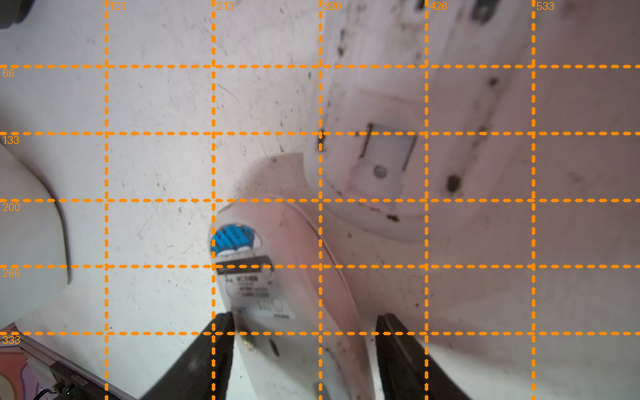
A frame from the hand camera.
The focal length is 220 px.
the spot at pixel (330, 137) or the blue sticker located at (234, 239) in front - The spot at pixel (330, 137).
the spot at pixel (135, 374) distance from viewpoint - 247 mm.
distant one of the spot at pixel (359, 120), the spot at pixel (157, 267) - The spot at pixel (157, 267).
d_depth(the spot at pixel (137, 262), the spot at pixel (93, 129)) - 27 mm.
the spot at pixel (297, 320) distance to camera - 78 mm.
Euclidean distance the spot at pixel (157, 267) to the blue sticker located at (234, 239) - 120 mm.
